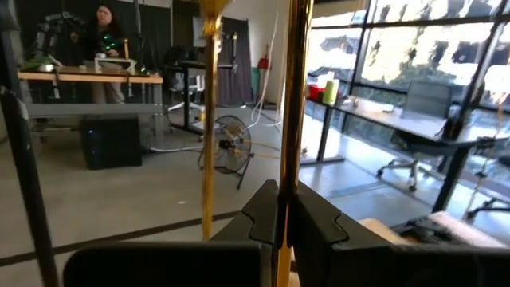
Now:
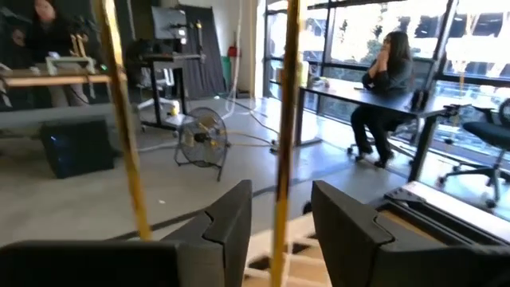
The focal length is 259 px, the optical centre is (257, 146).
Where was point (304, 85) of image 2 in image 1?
[332, 103]
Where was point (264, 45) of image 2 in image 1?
hidden
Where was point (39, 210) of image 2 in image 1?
[70, 197]
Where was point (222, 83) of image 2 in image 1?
[250, 93]
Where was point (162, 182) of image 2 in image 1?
[184, 184]
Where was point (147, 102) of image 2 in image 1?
[177, 105]
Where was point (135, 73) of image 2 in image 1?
[170, 77]
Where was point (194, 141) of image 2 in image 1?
[218, 147]
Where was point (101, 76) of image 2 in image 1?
[139, 77]
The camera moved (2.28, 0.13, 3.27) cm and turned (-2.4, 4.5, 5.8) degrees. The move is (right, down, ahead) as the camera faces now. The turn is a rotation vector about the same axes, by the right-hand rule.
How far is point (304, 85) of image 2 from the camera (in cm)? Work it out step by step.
Same point in image 1: (332, 103)
Lens distortion: small
Without the rotation = (332, 103) rotated by (2.4, -4.5, -5.8) degrees = (306, 86)
Parallax in x = 306 − 304 = 2 px, too small to triangulate
Estimated depth ≈ 234.3 cm
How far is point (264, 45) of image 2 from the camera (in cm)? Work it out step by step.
Same point in image 1: hidden, so can't triangulate
Estimated depth ≈ 481.1 cm
